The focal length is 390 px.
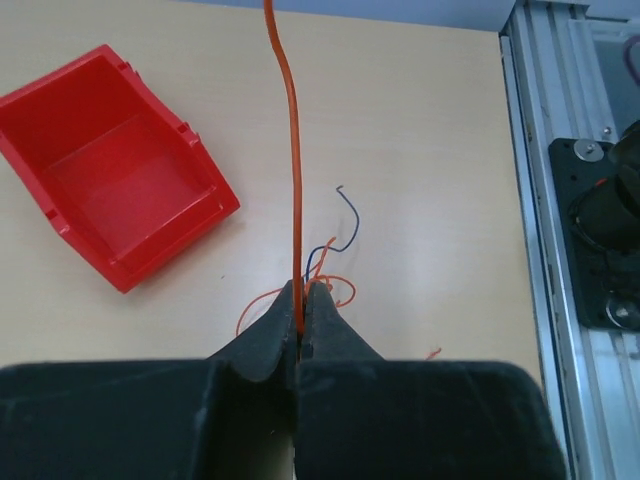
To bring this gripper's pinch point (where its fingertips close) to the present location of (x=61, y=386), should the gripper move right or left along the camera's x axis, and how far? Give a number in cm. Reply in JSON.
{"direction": "left", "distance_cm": 1.6}

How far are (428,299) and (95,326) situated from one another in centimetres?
28.3

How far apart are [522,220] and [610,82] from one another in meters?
0.235

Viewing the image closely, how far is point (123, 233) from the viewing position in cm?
35.2

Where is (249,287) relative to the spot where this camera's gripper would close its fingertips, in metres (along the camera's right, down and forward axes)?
(-0.058, 0.020, 0.191)

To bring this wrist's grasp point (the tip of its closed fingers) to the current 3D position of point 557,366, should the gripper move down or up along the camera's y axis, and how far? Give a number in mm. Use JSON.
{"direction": "down", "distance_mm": 89}

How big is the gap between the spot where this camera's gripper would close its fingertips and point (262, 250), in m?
0.210

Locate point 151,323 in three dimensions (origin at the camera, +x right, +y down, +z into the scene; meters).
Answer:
(-0.143, 0.065, 0.324)

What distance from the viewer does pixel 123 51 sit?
43.9 cm

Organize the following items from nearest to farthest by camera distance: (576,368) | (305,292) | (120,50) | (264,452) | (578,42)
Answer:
(264,452), (305,292), (576,368), (120,50), (578,42)

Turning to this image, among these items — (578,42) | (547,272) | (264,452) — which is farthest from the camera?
(578,42)

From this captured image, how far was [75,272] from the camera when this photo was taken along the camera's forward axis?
1.108 feet

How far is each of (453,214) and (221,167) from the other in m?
0.231

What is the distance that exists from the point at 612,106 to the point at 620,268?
21.3 cm

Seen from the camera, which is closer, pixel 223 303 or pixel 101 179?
pixel 223 303

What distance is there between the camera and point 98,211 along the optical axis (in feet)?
1.179

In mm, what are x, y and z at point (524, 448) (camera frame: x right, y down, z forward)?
(15, 16, 30)

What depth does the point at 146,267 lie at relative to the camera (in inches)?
12.14

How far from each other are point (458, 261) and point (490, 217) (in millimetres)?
60

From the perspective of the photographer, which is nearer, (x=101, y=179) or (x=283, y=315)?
(x=283, y=315)

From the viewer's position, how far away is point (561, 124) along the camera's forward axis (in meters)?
0.425

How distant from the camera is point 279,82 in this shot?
1.415 ft

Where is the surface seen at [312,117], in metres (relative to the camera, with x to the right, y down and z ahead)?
(-0.011, -0.136, 0.415)

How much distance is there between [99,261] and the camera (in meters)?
0.287

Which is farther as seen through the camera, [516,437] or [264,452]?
[264,452]

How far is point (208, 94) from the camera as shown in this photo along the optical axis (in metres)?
0.421

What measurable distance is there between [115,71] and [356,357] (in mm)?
363
